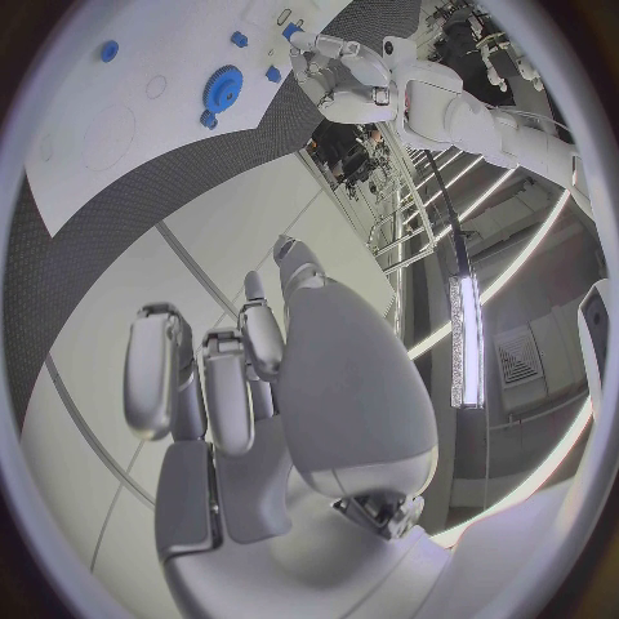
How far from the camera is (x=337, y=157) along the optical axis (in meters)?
1.516

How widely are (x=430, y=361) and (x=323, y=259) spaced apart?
6.522 feet

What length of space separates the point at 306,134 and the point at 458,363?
33.46 inches

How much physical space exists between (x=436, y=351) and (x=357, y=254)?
1763 millimetres

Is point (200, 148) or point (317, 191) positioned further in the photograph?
point (317, 191)

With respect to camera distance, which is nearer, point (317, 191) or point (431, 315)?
point (317, 191)

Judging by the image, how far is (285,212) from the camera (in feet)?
3.720

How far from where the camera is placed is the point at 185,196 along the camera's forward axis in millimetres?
296

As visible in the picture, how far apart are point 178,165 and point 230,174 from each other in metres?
0.201

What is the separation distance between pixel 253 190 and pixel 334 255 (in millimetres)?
689

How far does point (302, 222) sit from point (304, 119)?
790 millimetres

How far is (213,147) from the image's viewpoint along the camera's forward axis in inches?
10.03

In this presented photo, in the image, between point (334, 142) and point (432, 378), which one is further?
point (432, 378)

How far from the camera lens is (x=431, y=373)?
1.944 m

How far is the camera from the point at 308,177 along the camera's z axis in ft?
3.768

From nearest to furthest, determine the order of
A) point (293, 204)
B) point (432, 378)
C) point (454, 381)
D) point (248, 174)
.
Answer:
point (454, 381)
point (248, 174)
point (293, 204)
point (432, 378)

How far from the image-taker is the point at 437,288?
7.072ft

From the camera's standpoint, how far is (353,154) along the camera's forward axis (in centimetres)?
143.6

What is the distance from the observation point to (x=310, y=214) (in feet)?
3.983

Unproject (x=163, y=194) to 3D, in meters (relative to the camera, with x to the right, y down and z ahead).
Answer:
(-0.256, -0.169, 0.228)

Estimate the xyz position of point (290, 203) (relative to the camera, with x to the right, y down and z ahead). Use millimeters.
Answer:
(-92, -602, 1138)

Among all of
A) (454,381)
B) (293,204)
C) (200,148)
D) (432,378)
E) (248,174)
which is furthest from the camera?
(432,378)

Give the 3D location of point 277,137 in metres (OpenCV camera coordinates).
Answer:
(-0.077, -0.410, 0.418)
